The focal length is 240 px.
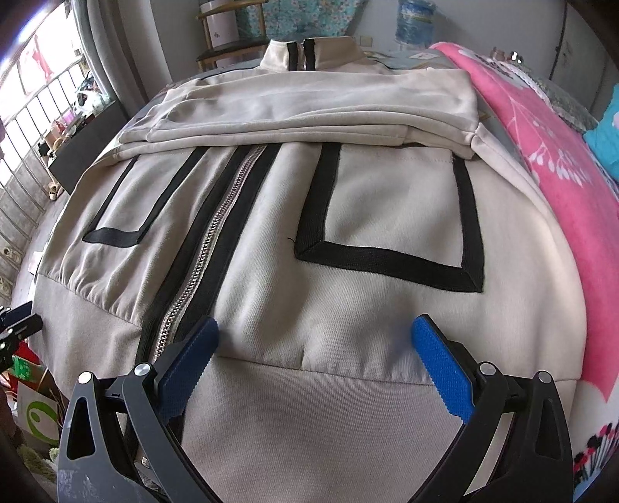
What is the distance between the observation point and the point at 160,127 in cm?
20.0

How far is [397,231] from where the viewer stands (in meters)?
0.134

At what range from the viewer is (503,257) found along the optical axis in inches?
4.60

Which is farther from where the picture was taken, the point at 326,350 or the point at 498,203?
the point at 498,203

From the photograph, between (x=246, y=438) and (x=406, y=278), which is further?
(x=406, y=278)

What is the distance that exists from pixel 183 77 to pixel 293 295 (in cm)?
180.5

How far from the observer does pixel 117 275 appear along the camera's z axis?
0.122 meters

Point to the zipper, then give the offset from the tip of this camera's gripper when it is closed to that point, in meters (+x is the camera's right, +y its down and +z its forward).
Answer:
(217, 231), offset (-0.065, -0.051, 0.014)

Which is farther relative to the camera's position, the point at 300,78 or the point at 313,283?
the point at 300,78

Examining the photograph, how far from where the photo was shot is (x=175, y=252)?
0.135 m

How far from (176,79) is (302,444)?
183.5 centimetres

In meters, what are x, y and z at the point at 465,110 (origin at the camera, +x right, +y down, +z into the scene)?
(0.148, -0.143, 0.168)

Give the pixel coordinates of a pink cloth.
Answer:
[542,154]

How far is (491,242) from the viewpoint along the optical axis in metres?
0.124

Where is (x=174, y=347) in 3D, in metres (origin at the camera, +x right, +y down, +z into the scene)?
(-0.057, 0.038, 0.078)

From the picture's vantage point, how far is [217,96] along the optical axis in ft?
0.838

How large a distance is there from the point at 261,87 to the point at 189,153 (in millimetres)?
142

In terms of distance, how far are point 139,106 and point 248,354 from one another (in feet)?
5.803

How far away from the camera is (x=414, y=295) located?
0.114 m
